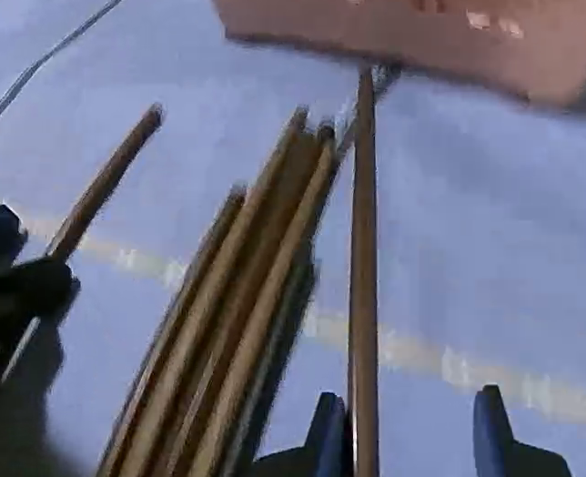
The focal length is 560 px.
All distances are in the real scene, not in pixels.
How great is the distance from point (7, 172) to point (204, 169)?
8.8 cm

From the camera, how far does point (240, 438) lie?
0.13m

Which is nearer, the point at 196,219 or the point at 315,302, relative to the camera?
the point at 315,302

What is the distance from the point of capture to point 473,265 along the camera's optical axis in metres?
0.14

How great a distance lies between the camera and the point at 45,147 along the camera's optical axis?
204mm

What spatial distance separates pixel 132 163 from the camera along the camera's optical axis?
0.19m

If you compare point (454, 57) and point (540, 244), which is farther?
point (454, 57)

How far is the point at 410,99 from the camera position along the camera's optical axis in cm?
18.1

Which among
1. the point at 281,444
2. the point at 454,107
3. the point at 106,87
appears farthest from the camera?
the point at 106,87

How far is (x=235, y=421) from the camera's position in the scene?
0.414 feet

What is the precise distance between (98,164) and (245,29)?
0.08 meters

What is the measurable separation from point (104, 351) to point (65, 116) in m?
0.11

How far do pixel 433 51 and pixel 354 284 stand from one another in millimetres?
90

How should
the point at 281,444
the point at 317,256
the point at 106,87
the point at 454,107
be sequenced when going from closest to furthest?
1. the point at 281,444
2. the point at 317,256
3. the point at 454,107
4. the point at 106,87

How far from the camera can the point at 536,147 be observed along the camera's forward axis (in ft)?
0.52

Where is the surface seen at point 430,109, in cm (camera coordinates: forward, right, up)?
(17.6, 4.4, 4.3)

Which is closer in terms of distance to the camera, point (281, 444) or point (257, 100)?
point (281, 444)

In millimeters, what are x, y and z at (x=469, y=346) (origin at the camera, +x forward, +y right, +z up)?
(128, 42, -26)

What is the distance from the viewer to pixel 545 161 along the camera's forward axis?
15.5 centimetres

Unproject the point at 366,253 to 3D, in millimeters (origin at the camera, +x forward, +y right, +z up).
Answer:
(148, 20, -4)

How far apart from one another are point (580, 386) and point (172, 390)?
9.9 cm

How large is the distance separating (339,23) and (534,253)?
10.9cm

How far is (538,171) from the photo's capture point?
153mm
